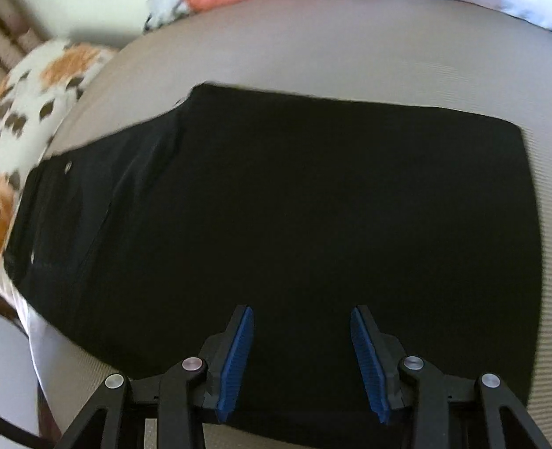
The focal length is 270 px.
Q: Of the two, pixel (364, 23) and the pants @ (303, 189), which one is farther back?
A: I think pixel (364, 23).
Q: How far is it from pixel (101, 192) over to the pants @ (303, 189)? (Unit: cm)
A: ~19.0 cm
Q: depth from camera for pixel (278, 214)
(Unit: cm)
A: Estimated at 15.8 cm.
Q: Could you figure out which of pixel (205, 222) and pixel (101, 192) is farther away?
A: I think pixel (101, 192).
Q: When you look at this photo, can you tell me which of the two, pixel (215, 437) or pixel (430, 71), is positioned farther away from the camera that took it?
A: It would be pixel (430, 71).
Q: Range to pixel (434, 337)? (Unit: cm)
A: About 10.7 cm from the camera.
Q: Give an estimate of the distance between pixel (430, 71) and pixel (364, 23). (Unit: cm)
A: About 12.3 cm apart.
